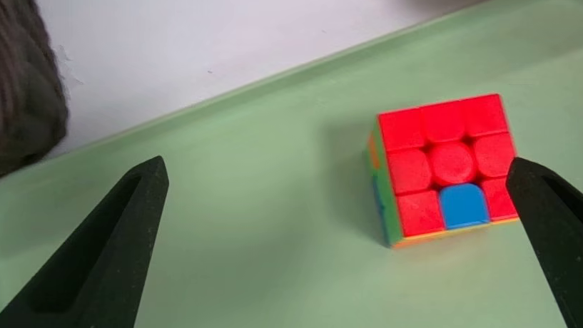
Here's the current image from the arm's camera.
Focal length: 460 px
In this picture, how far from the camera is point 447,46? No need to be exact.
Around 27 centimetres.
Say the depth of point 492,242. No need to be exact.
Around 24 centimetres.
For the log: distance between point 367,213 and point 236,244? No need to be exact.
Around 7 centimetres.
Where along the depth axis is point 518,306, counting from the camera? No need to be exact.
Around 23 centimetres.
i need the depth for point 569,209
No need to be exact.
Around 10 centimetres.
